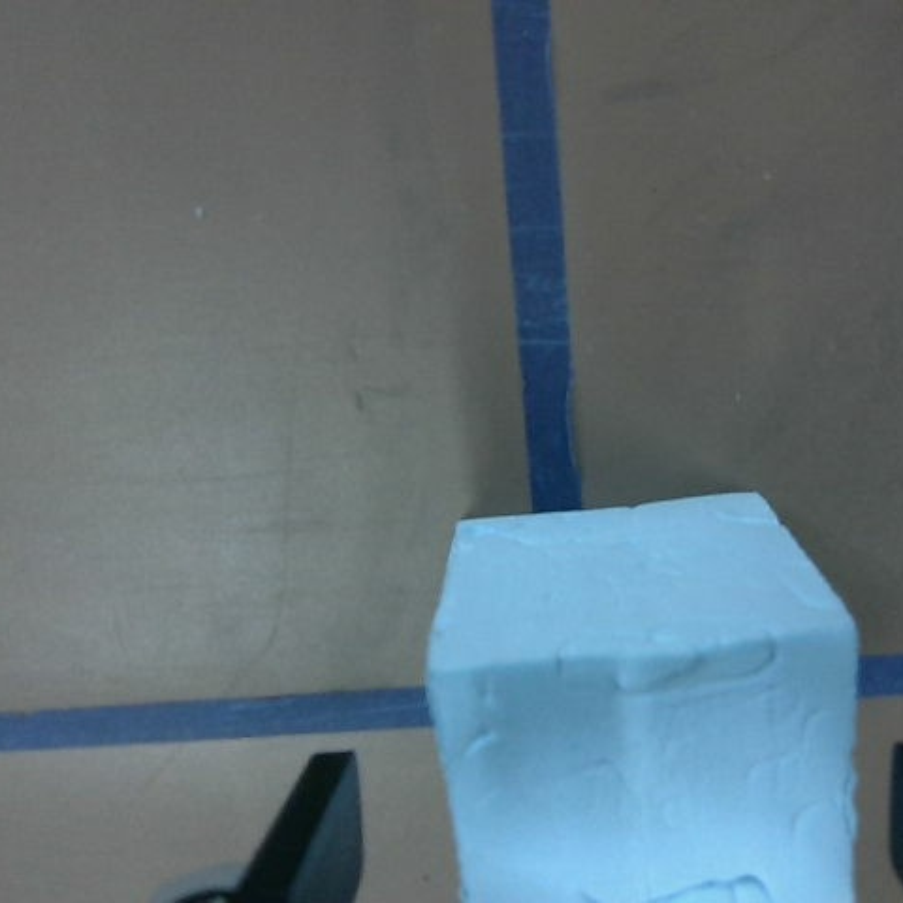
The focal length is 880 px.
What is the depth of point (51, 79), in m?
0.15
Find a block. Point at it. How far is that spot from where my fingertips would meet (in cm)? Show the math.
Where the fingertips would meet: at (619, 766), depth ~ 16.0 cm
Block: at (640, 668), depth ~ 11.9 cm
Forward = object depth - fingertip depth = 11.9 - 16.0 = -4.1 cm
Right of the fingertips ~ 0.0 cm
Down from the fingertips ~ -2.8 cm
Straight-line distance = sqrt(forward**2 + right**2 + down**2) = sqrt((-4.1)**2 + 0.0**2 + (-2.8)**2) = 5.0 cm
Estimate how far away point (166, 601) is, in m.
0.18
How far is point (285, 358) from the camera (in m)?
0.17
